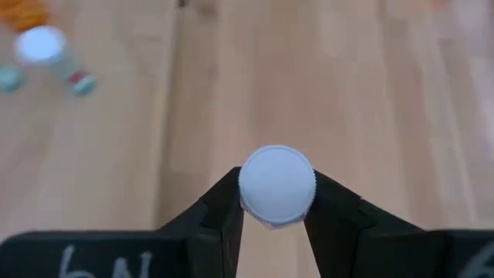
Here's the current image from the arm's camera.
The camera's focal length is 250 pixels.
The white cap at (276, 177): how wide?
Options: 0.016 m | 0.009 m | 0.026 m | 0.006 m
0.026 m
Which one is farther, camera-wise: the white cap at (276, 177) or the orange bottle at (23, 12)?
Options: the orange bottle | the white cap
the orange bottle
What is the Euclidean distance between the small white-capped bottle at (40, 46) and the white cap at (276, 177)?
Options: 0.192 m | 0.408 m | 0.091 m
0.192 m
